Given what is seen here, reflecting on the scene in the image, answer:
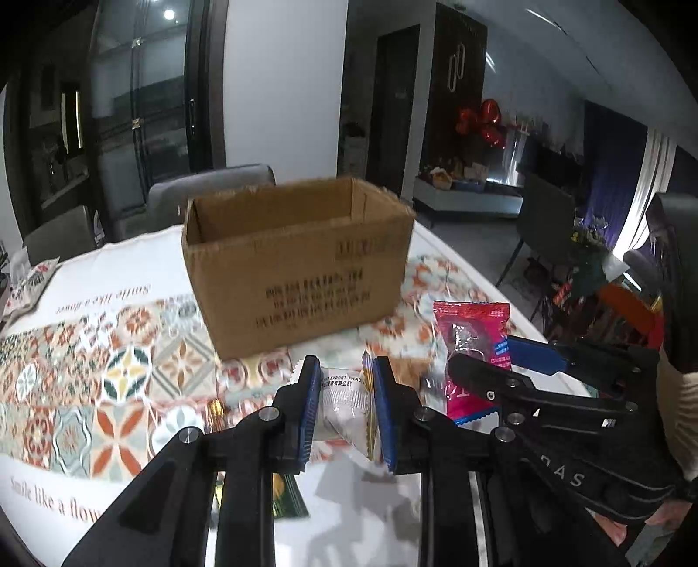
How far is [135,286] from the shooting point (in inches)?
15.28

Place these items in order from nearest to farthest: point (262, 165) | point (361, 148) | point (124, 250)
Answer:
point (124, 250) < point (262, 165) < point (361, 148)

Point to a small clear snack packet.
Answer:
(345,404)

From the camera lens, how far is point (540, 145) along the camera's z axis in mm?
2455

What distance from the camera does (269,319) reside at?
27.2 cm

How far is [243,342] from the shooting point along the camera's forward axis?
10.95 inches

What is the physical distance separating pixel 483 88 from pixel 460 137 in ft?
2.29

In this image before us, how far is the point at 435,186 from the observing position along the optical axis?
2.16m

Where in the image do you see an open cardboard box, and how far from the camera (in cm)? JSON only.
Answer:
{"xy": [297, 266], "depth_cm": 24.6}

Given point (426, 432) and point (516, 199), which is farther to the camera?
point (516, 199)

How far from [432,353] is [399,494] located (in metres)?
0.18

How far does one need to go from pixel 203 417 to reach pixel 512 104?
3.62 m

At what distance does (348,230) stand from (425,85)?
2.65 meters

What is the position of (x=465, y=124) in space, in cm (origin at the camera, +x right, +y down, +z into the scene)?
(115.0, -165.5, 201.1)

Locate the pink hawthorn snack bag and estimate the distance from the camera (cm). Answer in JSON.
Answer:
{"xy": [471, 332], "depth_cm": 15.5}

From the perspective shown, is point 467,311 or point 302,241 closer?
point 467,311

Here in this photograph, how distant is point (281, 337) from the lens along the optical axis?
0.983 feet

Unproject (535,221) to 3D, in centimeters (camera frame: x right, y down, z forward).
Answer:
(108.2, -43.1, 121.3)

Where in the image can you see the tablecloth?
[87, 384]

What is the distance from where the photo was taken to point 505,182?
276.2 cm

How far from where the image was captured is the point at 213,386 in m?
0.27
